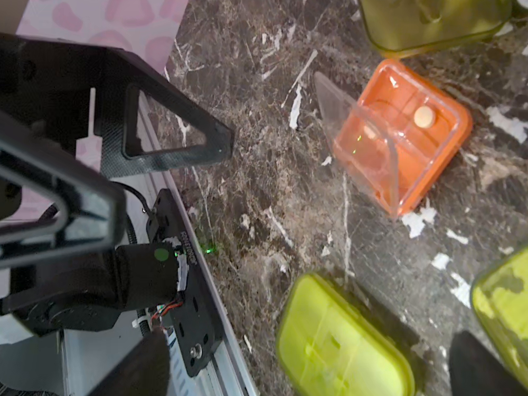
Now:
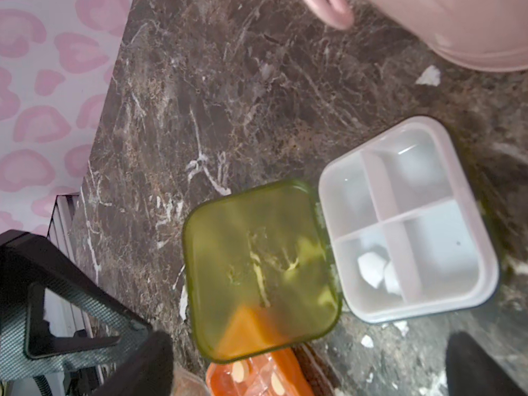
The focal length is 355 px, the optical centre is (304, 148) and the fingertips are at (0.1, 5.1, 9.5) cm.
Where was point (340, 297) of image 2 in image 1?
[508, 2]
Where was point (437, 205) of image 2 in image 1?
out of view
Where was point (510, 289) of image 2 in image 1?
out of view
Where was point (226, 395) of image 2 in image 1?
[360, 152]
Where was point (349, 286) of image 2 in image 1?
out of view
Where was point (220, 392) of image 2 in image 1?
[355, 150]
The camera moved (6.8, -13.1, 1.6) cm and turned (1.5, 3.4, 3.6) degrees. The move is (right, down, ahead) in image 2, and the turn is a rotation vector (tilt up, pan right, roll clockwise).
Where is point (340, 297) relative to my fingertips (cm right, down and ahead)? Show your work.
In image 1: (508, 2)
Lens distortion: small
Without the rotation = (508, 2) rotated by (-1.5, -3.4, -3.6) degrees = (470, 6)
Disparity in y = 6 - 297 = -291 px
Pixels from centre = 6 - 148 = -142 px
Depth = (focal length * move down - pixels from centre * move ahead) / disparity = (355 * (-13.1) - (-142) * 1.6) / (-291) = (-4650.5 - (-227.2)) / (-291) = -4423.3 / (-291) = 15.2 cm
Right of the camera: about 1.5 cm
Down from the camera: about 6.0 cm
From the fingertips = (right, down, depth) - fingertips = (1.5, 6.0, 15.2) - (0.1, 5.1, 9.5) = (1.4, 0.9, 5.7) cm
Between the fingers? no
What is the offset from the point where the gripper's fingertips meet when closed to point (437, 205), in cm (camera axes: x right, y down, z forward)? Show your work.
In image 1: out of view, so can't triangulate
Estimated depth: about 13.3 cm
Right of the camera = (x - centre x) * depth / focal length = (437 - 304) * 13.3 / 355 = 5.0 cm
Down from the camera = (y - centre y) * depth / focal length = (205 - 148) * 13.3 / 355 = 2.1 cm
From the fingertips = (right, down, depth) - fingertips = (5.0, 2.1, 13.3) - (0.1, 5.1, 9.5) = (4.9, -3.0, 3.8) cm
Between the fingers? no
